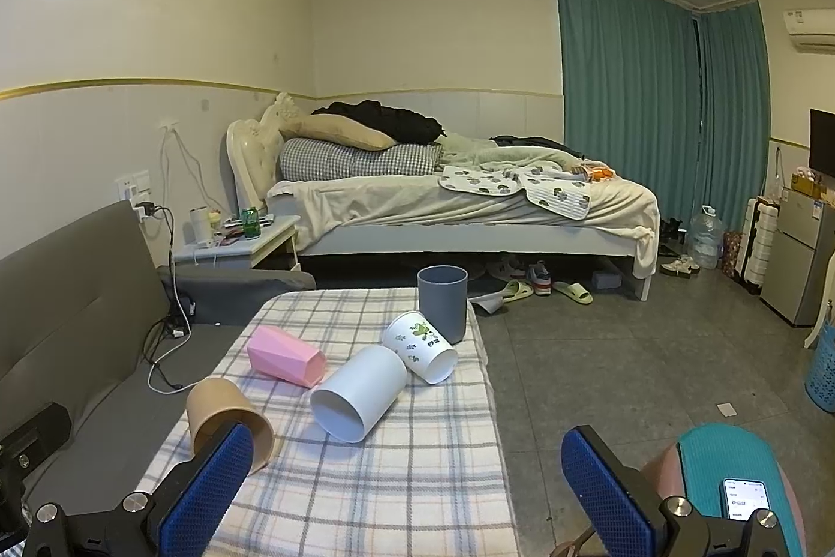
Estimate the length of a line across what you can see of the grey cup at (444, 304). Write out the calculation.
True size ≈ 6.6 cm
Endpoints: (419, 304), (466, 304)
Size in pixels = 466 − 419 = 47 px
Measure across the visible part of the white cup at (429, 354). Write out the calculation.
True size ≈ 10.0 cm
Endpoints: (393, 320), (450, 374)
Size in pixels = √((450 − 393)² + (374 − 320)²) = 79 px
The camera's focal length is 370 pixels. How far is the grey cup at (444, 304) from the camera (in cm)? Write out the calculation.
Depth = focal length × true size ÷ size in pixels = 370 × 6.6 ÷ 47 = 52.0 cm
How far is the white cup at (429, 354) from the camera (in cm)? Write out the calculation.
Depth = focal length × true size ÷ size in pixels = 370 × 10.0 ÷ 79 = 46.8 cm
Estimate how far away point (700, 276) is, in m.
2.028
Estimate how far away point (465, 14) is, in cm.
228.2
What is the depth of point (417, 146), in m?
1.805
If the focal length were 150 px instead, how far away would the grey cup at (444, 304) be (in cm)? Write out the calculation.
Depth = focal length × true size ÷ size in pixels = 150 × 6.6 ÷ 47 = 21.1 cm
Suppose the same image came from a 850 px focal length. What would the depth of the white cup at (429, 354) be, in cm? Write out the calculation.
Depth = focal length × true size ÷ size in pixels = 850 × 10.0 ÷ 79 = 107.6 cm
